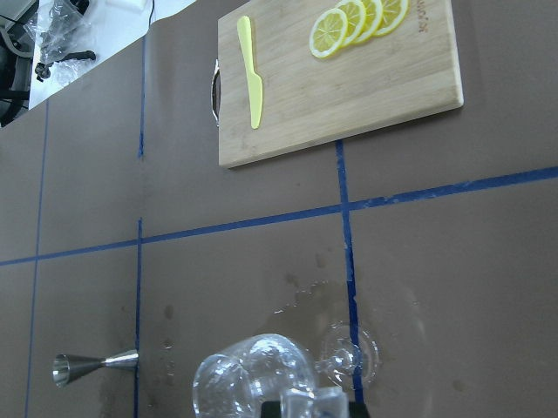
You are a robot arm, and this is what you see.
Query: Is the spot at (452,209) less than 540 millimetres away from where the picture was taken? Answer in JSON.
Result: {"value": true}
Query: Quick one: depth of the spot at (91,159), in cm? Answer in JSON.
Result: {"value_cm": 84.6}
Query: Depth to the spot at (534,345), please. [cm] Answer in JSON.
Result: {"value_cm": 34.4}
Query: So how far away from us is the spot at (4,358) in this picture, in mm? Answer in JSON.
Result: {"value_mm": 984}
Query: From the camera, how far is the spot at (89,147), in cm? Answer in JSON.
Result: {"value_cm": 85.8}
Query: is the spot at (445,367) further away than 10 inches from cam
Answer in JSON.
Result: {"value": true}
